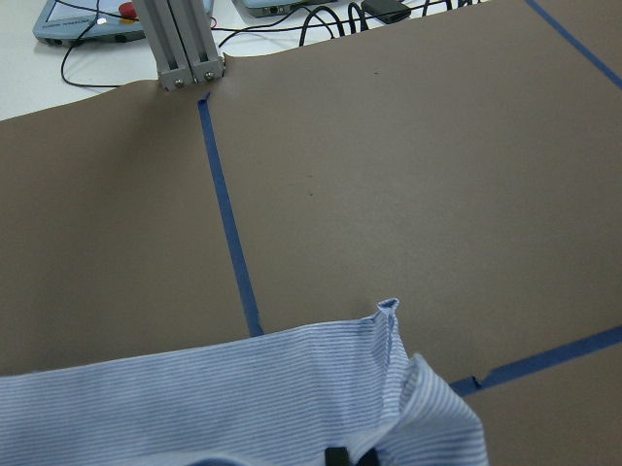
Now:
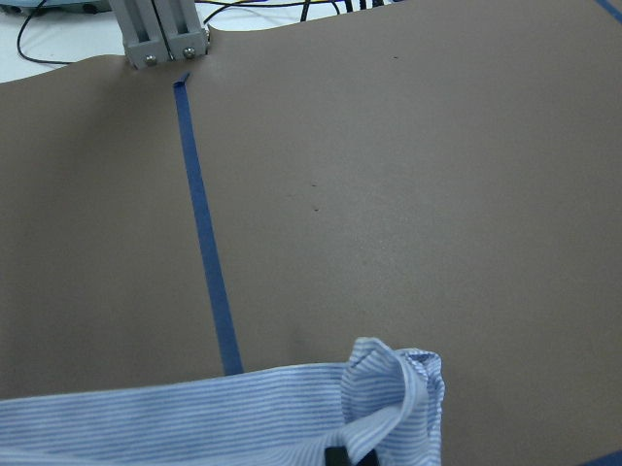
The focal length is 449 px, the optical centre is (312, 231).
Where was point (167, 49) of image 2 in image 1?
[192, 74]
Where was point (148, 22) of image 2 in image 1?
[176, 53]
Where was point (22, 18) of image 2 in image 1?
[64, 49]
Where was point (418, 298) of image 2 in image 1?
[388, 257]
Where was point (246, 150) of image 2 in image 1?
[256, 152]
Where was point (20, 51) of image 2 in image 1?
[64, 77]
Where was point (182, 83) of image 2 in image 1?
[204, 101]
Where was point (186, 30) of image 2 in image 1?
[206, 59]
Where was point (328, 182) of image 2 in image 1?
[321, 173]
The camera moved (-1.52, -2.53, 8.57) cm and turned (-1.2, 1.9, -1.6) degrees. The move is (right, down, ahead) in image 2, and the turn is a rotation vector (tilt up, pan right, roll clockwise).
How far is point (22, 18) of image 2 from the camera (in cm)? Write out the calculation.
Same point in image 1: (64, 49)
Lens distortion: small
Corrected for the turn = (64, 49) rotated by (1.2, -1.9, 1.6) degrees = (47, 27)
Shift in x = 47 - 22 = 25 px
Pixels from centre = 47 - 312 = -265 px
Depth = (focal length * move right - pixels from centre * move ahead) / shift = (449 * (-1.52) - (-265) * 8.57) / 25 = (-682.48 - (-2271.05)) / 25 = 1588.57 / 25 = 63.5 cm
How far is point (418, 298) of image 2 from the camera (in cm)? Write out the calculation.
Same point in image 1: (388, 257)
Lens distortion: small
Corrected for the turn = (388, 257) rotated by (1.2, -1.9, 1.6) degrees = (372, 249)
Shift in y = 249 - 298 = -49 px
Pixels from centre = 249 - 231 = 18 px
Depth = (focal length * move down - pixels from centre * move ahead) / shift = (449 * (-2.53) - 18 * 8.57) / (-49) = (-1135.97 - 154.26) / (-49) = -1290.23 / (-49) = 26.3 cm
